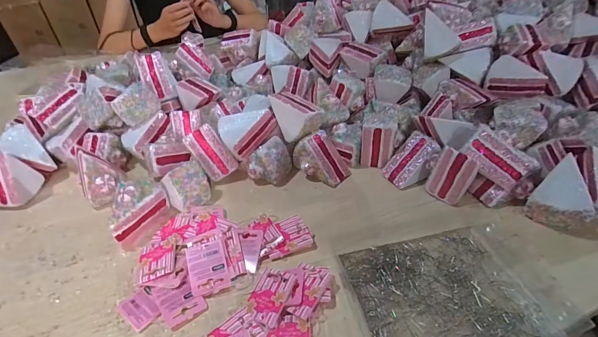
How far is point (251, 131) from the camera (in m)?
0.535
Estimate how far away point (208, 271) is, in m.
0.414
